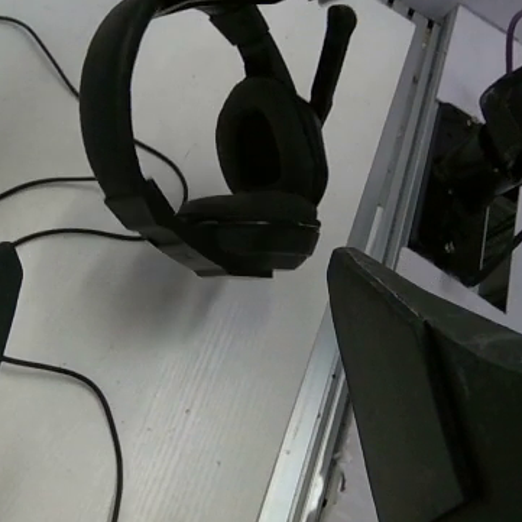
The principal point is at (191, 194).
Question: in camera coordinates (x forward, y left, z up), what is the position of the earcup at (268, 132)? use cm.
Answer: 35.4, -4.8, 3.9

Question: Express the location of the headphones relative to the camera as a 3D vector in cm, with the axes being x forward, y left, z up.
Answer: 30.6, -3.4, -2.0

